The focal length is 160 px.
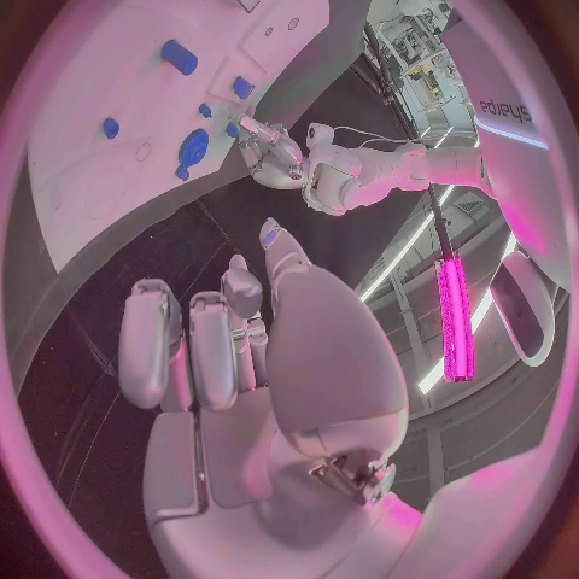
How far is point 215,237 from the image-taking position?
840mm

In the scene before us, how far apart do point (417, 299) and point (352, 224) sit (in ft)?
7.480

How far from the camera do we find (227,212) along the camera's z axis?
35.28 inches

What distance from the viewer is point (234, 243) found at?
0.928 m

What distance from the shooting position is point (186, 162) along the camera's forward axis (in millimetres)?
216

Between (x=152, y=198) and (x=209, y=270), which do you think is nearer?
(x=152, y=198)

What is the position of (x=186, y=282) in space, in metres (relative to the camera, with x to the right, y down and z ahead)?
(-0.466, -0.024, 0.696)

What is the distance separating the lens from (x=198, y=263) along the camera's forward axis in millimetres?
755

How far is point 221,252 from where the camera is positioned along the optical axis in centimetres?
85.8

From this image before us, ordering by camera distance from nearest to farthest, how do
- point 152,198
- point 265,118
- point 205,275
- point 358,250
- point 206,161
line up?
point 152,198, point 206,161, point 265,118, point 205,275, point 358,250

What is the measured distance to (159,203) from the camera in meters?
0.248

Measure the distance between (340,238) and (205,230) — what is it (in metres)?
0.989

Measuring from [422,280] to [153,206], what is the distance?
3531 millimetres

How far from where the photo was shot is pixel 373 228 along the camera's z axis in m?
1.238

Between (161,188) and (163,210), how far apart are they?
71mm

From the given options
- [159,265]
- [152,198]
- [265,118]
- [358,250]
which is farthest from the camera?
[358,250]

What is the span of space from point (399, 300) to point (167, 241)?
2988 mm

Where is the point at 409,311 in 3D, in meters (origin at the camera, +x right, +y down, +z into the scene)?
(1.970, 0.285, 2.104)

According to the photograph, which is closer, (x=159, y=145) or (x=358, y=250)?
(x=159, y=145)

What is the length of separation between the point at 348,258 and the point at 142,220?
1356mm

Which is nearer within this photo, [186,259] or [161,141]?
[161,141]

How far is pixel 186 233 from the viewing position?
0.711 metres

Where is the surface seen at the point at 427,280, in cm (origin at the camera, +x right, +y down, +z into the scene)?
(263.8, -12.8, 230.4)
